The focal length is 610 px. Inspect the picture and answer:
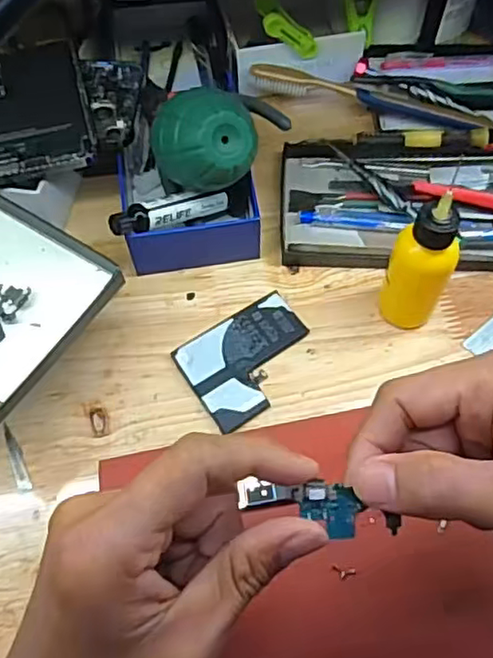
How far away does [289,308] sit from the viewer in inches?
14.96

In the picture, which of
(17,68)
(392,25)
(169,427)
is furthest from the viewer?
(392,25)

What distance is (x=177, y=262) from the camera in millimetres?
395

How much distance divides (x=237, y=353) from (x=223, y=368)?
0.012 m

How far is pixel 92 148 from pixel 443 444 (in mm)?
267

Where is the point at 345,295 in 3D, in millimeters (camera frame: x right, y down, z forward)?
(64, -22, 390)

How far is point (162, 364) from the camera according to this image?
371mm

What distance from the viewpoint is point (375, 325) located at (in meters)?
0.379

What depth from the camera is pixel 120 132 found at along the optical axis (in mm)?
395

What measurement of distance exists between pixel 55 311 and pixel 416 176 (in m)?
0.265

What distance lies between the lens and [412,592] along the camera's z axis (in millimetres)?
305

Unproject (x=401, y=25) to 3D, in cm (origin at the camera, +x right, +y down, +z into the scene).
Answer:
(12.2, -23.8, 45.7)

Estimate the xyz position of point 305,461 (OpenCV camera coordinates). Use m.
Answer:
(0.021, 0.047, 0.220)

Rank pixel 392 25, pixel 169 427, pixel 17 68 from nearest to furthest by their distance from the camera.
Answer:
pixel 169 427 < pixel 17 68 < pixel 392 25

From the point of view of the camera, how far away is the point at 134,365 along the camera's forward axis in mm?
371

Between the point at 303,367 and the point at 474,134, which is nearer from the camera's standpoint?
the point at 303,367

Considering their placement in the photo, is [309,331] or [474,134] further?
[474,134]

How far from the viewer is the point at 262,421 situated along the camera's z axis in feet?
1.155

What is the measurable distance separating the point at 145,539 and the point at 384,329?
0.226 metres

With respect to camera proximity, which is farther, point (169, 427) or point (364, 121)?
point (364, 121)

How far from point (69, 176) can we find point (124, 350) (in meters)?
0.133

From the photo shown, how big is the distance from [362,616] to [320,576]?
2.6cm

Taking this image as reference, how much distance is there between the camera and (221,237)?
15.49 inches
